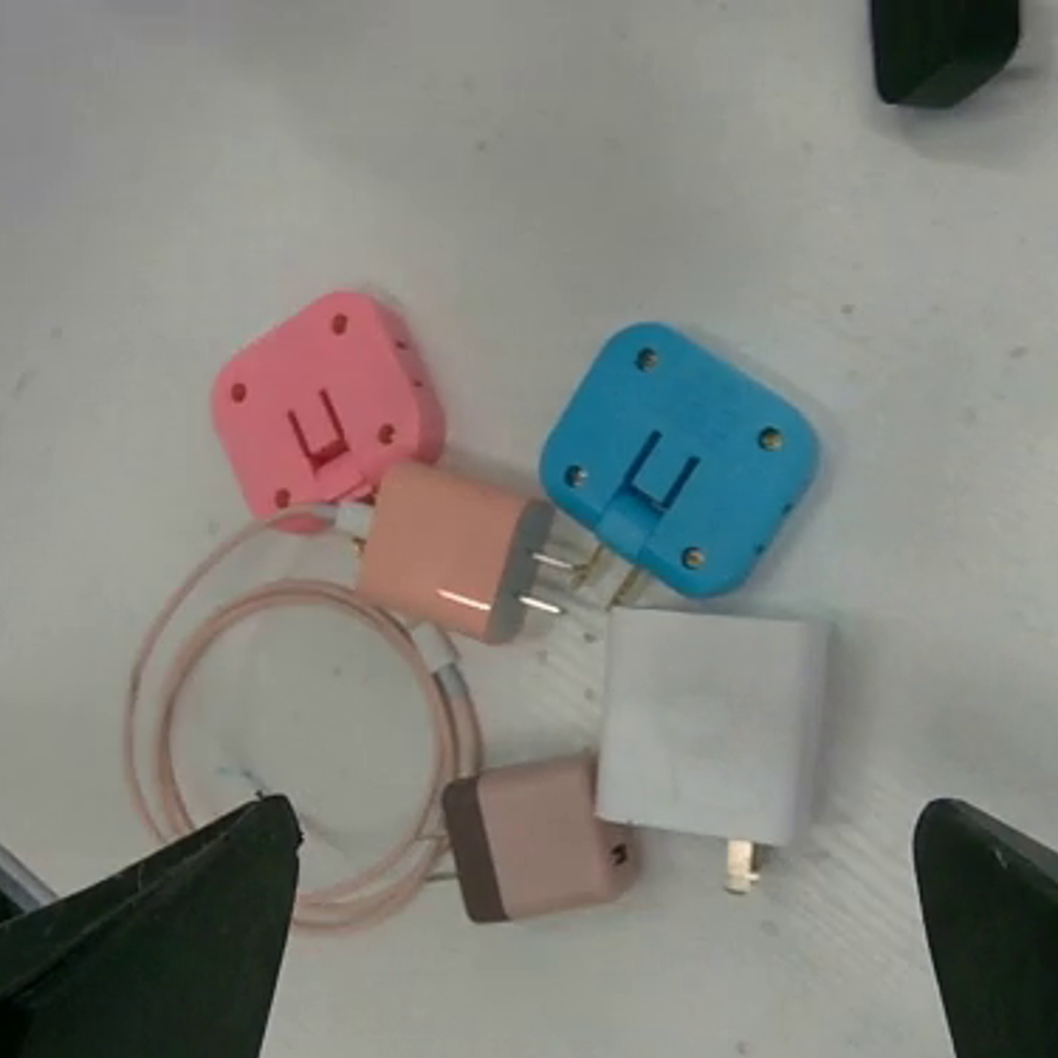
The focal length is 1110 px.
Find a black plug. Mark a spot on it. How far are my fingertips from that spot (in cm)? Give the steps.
Where the fingertips would meet: pixel (604, 828), depth ≈ 14.9 cm
Black plug: pixel (943, 43), depth ≈ 24.1 cm
Forward = object depth - fingertip depth = 24.1 - 14.9 = 9.2 cm
Right of the fingertips ≈ 7.3 cm
Down from the fingertips ≈ -16.1 cm
Distance = sqrt(forward^2 + right^2 + down^2) = sqrt(9.2^2 + 7.3^2 + (-16.1)^2) = 19.9 cm
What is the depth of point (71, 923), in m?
0.098
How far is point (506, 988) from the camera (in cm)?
33.4
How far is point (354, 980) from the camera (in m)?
0.352
